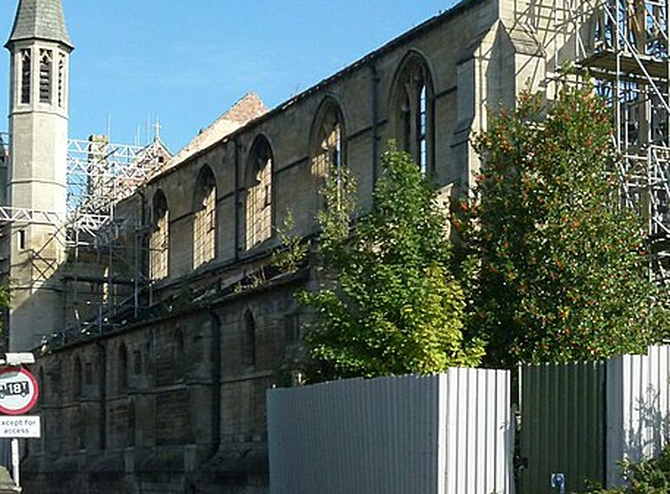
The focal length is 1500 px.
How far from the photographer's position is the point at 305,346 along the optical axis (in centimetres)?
2851

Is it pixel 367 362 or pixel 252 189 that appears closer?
pixel 367 362

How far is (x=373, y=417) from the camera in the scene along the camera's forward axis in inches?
902

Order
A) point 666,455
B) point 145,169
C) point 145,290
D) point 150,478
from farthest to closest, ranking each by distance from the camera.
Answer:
point 145,169
point 145,290
point 150,478
point 666,455

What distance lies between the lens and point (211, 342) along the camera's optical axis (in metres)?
39.3

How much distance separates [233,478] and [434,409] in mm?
13243

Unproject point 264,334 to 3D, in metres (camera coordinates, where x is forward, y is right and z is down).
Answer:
(36.43, -1.69, 2.12)

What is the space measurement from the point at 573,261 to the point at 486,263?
166 cm

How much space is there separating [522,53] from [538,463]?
43.3 feet

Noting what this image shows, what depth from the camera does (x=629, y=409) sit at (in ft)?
63.5

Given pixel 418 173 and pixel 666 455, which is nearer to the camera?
pixel 666 455

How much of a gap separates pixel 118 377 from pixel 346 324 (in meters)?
22.2

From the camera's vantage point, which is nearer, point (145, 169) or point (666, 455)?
point (666, 455)

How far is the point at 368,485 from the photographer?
2290 centimetres

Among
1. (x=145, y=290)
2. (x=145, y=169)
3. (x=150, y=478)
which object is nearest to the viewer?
(x=150, y=478)

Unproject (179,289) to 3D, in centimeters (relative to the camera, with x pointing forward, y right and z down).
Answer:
(4961, -509, 139)

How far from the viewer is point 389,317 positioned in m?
25.4

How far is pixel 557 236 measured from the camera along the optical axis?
81.2ft

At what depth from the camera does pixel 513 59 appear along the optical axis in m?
31.7

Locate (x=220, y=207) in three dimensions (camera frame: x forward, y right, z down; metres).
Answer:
(47.66, -3.61, -1.25)

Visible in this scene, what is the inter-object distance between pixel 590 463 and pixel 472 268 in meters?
6.35

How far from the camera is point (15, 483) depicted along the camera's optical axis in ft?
52.8

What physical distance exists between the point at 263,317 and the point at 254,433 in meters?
2.85
